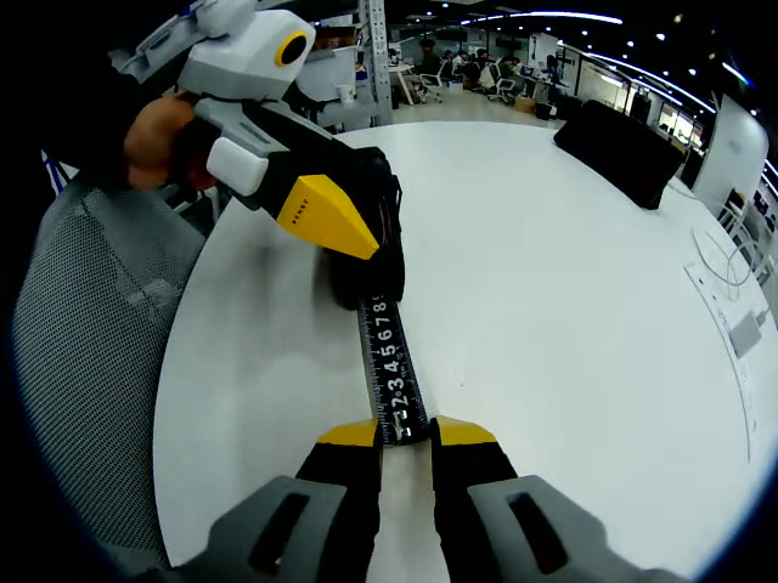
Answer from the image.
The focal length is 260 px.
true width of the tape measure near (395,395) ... 2.3 cm
